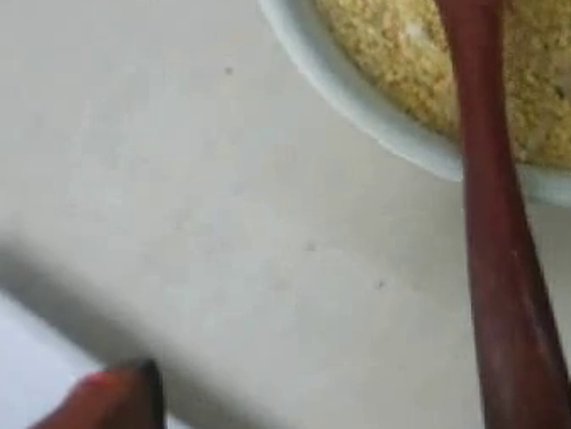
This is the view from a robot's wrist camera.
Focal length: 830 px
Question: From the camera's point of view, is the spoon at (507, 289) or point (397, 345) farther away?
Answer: Point (397, 345)

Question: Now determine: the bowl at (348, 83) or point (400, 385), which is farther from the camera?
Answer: Point (400, 385)

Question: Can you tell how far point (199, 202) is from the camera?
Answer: 19.9 centimeters

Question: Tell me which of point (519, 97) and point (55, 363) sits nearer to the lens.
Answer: Point (519, 97)

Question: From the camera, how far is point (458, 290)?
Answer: 17.8 centimeters

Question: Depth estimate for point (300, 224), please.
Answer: 19.1 centimeters

